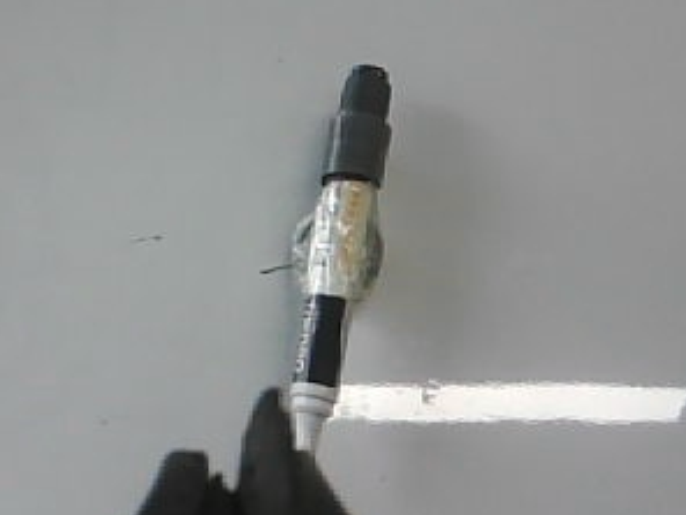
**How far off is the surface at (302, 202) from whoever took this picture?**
Roughly 0.387 metres.

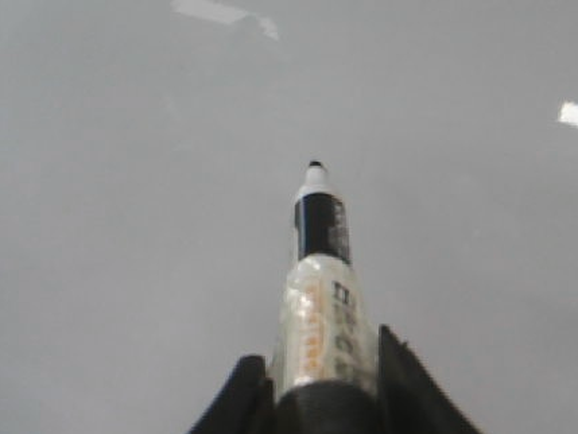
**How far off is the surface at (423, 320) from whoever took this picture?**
Roughly 0.293 metres.

